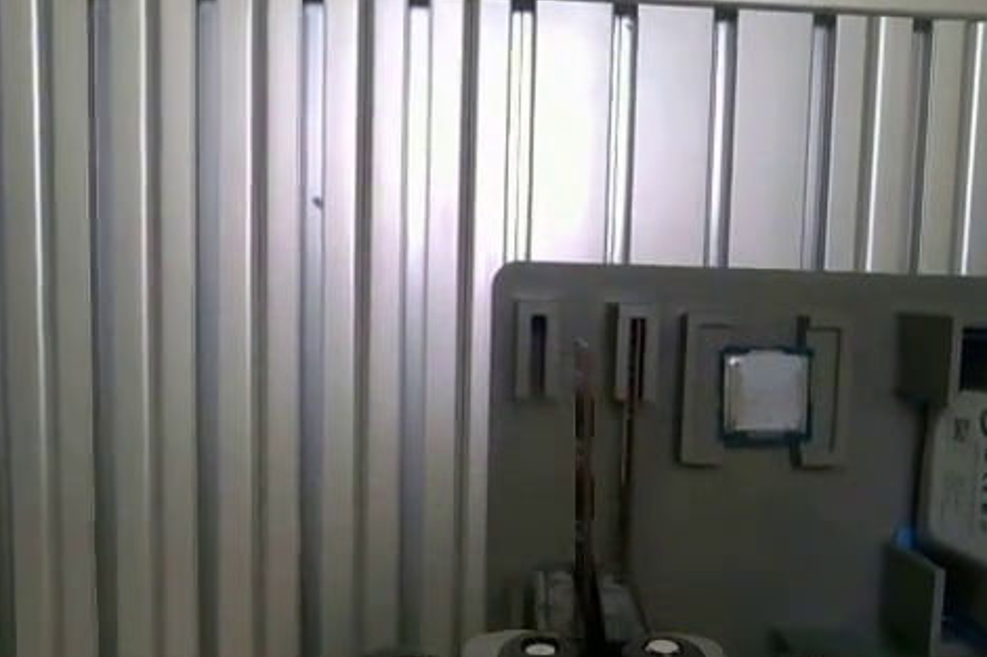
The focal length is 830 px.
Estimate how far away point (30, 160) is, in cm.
30.9
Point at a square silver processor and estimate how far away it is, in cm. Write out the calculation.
Position in the image: (765, 383)
Edges: (766, 349), (766, 437)
Apparent size = 437 − 349 = 88 px
True size ≈ 3.4 cm
Depth = focal length × true size ÷ apparent size = 830 × 3.4 ÷ 88 = 32.1 cm
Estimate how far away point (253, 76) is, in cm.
31.2
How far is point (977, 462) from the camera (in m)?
0.289
